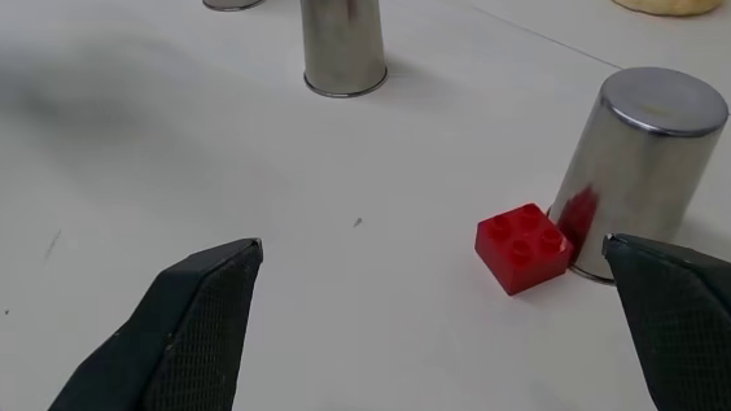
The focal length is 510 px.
Input: Does the block surpass 4.9 centimeters in width? Yes or no?
Output: No.
